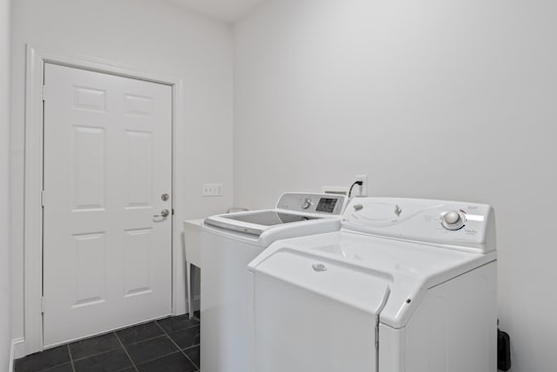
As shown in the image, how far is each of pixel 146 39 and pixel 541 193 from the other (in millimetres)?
2796

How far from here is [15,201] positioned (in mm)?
2069

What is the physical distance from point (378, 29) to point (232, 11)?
5.14 feet

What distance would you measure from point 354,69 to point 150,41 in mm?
1737

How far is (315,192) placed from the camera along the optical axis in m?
2.16

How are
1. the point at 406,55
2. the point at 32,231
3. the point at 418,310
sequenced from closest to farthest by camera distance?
the point at 418,310
the point at 406,55
the point at 32,231

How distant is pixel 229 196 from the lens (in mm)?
3076

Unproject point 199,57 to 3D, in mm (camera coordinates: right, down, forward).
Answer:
(-720, -1175, 2836)

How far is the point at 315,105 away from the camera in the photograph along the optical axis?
2167 mm

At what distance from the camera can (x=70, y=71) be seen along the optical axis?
2.27 metres

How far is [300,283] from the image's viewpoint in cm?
100

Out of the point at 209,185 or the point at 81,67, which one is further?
the point at 209,185

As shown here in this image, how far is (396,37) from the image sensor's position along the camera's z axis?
1.67 metres

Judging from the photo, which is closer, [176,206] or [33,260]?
[33,260]

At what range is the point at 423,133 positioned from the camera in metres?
1.57

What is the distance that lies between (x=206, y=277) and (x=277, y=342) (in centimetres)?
76

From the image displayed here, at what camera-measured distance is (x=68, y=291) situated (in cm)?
228

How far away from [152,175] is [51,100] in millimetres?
847

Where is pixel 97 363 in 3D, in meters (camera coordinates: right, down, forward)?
(-1.14, 1.12, 2.03)

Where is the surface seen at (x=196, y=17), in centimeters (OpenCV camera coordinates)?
(-74, -152, 280)

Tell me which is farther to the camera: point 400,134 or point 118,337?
point 118,337

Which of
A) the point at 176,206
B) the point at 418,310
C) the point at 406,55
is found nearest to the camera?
the point at 418,310

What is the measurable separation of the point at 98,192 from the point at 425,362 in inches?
93.5
